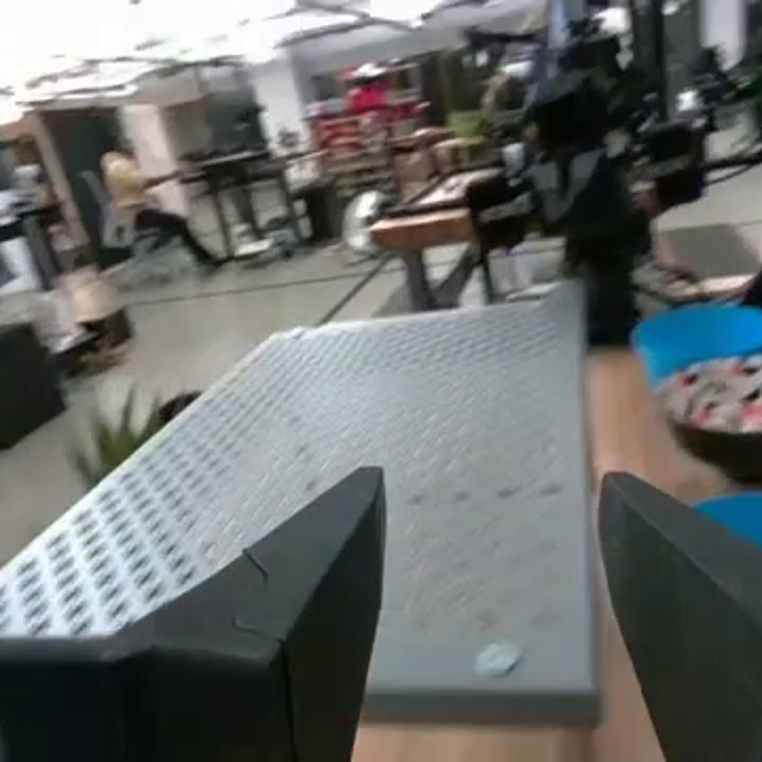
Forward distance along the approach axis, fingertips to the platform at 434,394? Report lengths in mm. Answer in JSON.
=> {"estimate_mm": 230}
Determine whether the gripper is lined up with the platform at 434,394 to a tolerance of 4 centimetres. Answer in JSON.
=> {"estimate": false}
